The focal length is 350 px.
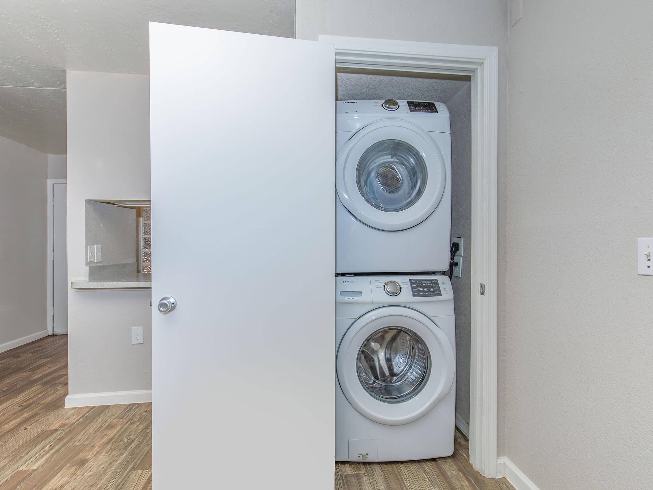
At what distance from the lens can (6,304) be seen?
3755 millimetres

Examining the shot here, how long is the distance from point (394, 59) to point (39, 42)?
2018mm

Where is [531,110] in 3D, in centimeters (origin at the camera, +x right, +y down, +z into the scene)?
(85, -56, 144)

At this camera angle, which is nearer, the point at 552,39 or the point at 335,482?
the point at 552,39

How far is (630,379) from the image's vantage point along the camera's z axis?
1.01 m

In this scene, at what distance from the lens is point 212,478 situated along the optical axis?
138 centimetres

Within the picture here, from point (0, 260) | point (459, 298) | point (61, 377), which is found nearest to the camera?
point (459, 298)

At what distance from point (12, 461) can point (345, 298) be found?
185 centimetres

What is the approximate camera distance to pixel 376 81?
200cm

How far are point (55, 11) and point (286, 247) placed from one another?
172 centimetres

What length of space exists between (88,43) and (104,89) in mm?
395

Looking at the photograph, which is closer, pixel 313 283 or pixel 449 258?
pixel 313 283

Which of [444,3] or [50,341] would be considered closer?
[444,3]

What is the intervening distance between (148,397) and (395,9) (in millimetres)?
2721

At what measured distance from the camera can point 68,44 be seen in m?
2.07

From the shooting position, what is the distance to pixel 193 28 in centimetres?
132

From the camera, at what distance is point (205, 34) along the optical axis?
1.36m

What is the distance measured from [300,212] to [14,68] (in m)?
2.35

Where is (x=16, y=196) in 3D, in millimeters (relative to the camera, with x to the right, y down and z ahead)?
(-3319, -516, 3862)

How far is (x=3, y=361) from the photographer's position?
11.1ft

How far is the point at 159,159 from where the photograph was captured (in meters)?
1.35

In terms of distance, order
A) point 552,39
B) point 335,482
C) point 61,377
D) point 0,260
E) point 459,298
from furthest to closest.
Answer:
point 0,260
point 61,377
point 459,298
point 335,482
point 552,39

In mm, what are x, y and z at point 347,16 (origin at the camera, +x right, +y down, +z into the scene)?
(91, -989, 1517)
